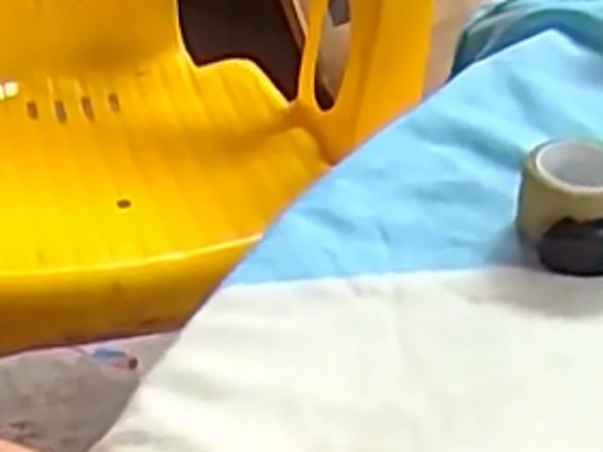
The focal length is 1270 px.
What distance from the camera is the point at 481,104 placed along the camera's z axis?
50.3 centimetres

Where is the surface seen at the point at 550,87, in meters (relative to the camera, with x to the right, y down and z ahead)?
(0.100, -0.056, 0.518)

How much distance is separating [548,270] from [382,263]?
2.09 inches

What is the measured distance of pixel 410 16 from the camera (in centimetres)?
114.7

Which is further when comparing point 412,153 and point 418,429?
point 412,153

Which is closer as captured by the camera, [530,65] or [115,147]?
[530,65]

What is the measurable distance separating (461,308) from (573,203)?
0.052 m

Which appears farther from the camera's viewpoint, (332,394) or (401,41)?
(401,41)

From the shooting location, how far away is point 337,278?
410mm

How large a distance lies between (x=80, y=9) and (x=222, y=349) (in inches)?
44.68

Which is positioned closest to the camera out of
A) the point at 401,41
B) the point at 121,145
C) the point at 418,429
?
the point at 418,429

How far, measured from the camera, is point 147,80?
1369 millimetres

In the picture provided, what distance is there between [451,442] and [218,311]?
8.6 centimetres

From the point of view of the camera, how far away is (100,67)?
53.51 inches

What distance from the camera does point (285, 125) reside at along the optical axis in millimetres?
1261

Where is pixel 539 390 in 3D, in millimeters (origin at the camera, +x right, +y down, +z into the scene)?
(67, 47, 369)

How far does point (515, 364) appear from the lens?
379 mm

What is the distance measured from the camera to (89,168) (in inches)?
50.94

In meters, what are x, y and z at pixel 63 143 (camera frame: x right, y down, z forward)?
(-0.246, -0.085, 1.301)

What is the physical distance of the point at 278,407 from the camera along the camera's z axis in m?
0.363

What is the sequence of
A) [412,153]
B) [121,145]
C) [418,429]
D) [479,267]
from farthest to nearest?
[121,145] → [412,153] → [479,267] → [418,429]

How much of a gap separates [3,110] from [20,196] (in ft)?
0.328

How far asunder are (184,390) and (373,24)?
32.85 inches
